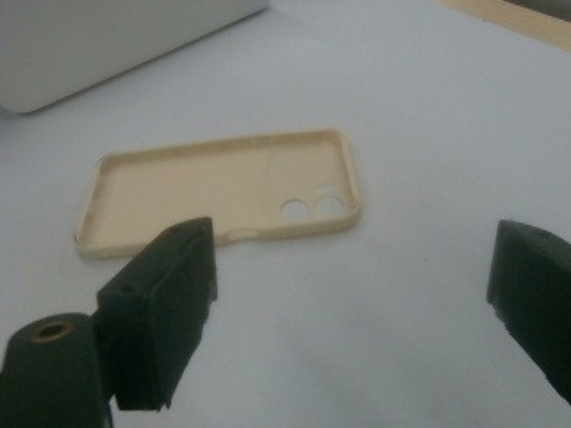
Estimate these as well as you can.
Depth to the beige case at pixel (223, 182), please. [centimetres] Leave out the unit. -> 25.6
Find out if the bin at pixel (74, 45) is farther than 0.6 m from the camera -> No.
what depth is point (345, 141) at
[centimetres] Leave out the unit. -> 25.9
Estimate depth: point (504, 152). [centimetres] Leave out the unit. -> 24.6
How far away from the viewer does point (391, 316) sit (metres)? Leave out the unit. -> 0.190
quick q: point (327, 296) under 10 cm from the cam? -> No.
